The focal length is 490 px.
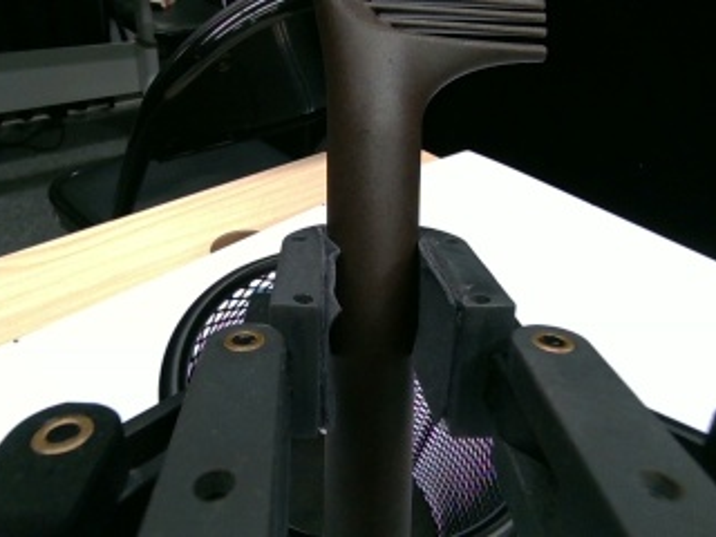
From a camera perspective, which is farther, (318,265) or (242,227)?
(242,227)

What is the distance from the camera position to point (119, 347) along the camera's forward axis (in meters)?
0.23

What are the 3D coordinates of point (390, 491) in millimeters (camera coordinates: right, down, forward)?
(7, 48, 104)

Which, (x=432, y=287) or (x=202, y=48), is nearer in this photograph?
(x=432, y=287)

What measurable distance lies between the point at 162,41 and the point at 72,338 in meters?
1.68

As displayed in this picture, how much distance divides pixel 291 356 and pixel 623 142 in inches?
38.67

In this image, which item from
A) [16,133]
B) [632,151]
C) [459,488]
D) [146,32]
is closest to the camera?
[459,488]

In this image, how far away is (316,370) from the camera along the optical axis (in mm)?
80

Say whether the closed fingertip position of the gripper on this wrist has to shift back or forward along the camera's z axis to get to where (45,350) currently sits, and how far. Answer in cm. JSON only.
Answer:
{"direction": "forward", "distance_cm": 10.7}

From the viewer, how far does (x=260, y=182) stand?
1.359 ft

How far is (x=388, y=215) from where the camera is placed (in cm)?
9.7

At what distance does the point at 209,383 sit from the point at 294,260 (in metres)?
0.03

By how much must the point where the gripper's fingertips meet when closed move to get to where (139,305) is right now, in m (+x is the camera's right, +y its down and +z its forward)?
(-0.120, 0.012, 0.137)

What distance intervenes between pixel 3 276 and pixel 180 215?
4.72 inches

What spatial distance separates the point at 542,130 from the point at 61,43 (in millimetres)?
1585

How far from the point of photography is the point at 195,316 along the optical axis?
119mm

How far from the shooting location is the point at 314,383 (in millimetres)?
81

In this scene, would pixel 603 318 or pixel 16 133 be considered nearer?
pixel 603 318

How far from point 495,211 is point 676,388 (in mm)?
175

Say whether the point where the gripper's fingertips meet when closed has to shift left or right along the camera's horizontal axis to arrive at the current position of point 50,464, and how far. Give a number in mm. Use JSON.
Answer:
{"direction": "left", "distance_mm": 40}

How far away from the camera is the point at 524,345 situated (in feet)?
0.24

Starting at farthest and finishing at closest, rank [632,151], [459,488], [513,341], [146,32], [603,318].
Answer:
[146,32], [632,151], [603,318], [459,488], [513,341]

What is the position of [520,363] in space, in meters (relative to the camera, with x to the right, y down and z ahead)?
(0.023, 0.014, 0.071)

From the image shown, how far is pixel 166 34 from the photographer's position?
62.52 inches

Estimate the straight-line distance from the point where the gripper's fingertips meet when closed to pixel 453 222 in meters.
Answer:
0.26

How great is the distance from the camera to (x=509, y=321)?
8.1cm

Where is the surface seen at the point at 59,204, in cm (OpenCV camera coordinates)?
(-45.2, -9.6, 71.2)
